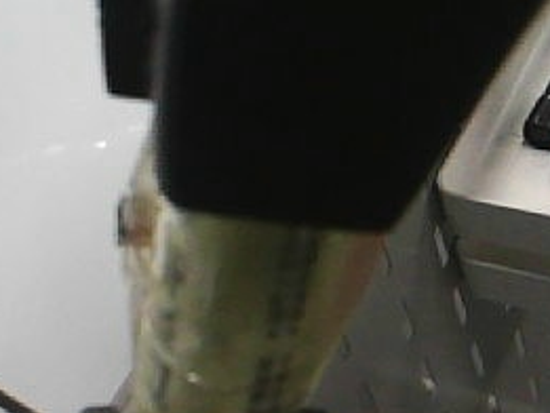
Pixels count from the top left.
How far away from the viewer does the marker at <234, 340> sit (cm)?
Depth: 9.4 cm.

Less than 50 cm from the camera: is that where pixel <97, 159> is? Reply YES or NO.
YES.

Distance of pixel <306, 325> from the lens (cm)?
Depth: 9.6 cm.

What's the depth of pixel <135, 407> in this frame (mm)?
Maybe 107 mm.

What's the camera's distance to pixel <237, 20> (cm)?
About 7.0 cm.

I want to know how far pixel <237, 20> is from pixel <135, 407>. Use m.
Roughly 0.051 m.

